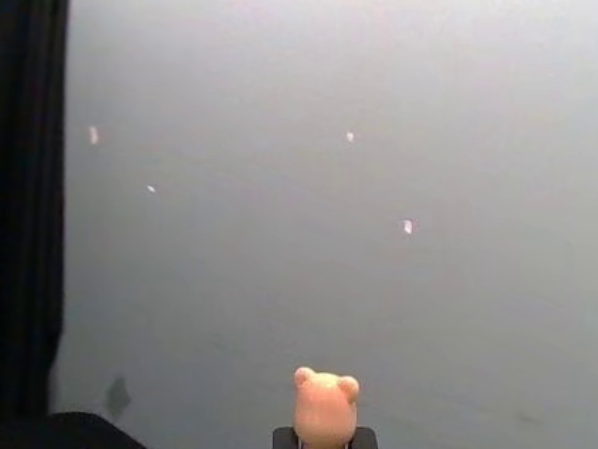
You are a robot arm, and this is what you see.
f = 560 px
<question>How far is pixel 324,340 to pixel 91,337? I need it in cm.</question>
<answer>50</answer>
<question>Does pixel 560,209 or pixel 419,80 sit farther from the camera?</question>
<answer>pixel 419,80</answer>
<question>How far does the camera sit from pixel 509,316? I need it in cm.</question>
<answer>45</answer>
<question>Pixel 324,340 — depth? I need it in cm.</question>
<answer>58</answer>
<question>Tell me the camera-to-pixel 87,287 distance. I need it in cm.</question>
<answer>93</answer>
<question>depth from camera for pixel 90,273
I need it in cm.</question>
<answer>92</answer>
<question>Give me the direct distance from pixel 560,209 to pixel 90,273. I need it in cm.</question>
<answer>74</answer>
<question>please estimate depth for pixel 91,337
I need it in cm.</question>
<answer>91</answer>
